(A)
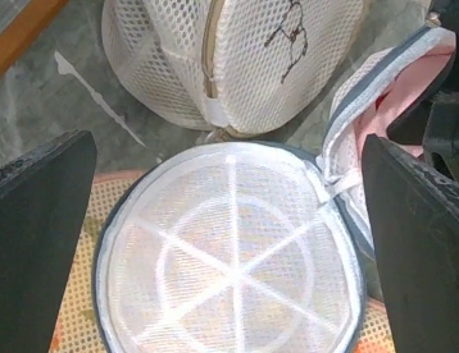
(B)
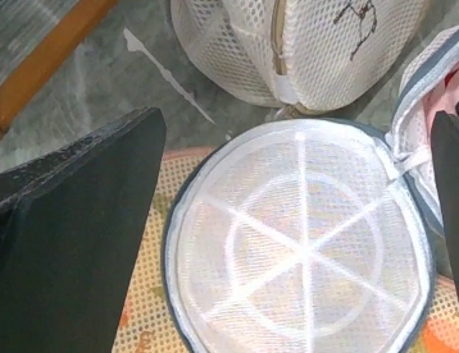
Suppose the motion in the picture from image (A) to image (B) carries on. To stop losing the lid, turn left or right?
Right.

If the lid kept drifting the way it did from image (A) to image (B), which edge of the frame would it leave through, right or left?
Right.

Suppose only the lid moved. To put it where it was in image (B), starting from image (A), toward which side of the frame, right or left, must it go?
Right.

